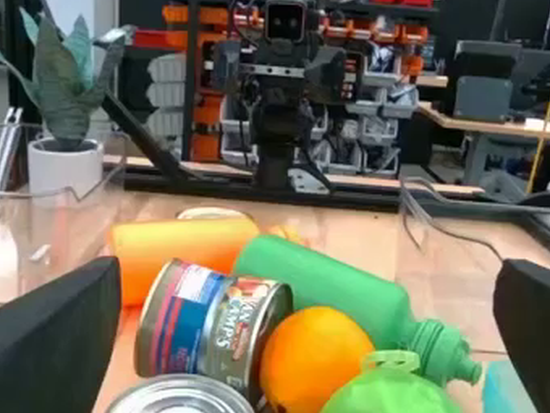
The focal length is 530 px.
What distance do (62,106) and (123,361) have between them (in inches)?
14.31

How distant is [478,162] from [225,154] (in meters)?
1.29

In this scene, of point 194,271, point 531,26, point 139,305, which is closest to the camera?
point 194,271

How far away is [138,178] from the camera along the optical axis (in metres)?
0.75

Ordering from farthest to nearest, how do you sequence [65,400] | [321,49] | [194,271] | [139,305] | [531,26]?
[531,26]
[321,49]
[139,305]
[194,271]
[65,400]

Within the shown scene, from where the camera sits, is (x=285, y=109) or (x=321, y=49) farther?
(x=285, y=109)

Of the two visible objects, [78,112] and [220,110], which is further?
[220,110]

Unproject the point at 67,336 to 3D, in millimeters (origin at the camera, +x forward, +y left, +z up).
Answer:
(81, 32, -20)

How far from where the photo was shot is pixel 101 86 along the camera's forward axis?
2.105 ft

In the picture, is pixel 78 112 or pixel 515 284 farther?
pixel 78 112

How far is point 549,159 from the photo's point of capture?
7.857ft

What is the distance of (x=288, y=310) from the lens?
362 millimetres

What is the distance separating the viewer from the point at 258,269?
40.9 centimetres

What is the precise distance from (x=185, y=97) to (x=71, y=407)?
282.1 centimetres

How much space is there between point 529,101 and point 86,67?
2.34 meters

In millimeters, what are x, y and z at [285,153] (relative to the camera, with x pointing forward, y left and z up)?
(749, -14, 77)

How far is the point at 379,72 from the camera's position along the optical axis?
2.27 metres

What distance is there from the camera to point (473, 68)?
2310 millimetres

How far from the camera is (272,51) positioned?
59.0 centimetres

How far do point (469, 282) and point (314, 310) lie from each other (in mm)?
160

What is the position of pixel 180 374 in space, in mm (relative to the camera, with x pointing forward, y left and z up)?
(324, 59, -103)

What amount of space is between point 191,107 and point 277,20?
2.28m

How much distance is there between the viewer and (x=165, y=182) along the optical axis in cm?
74.8
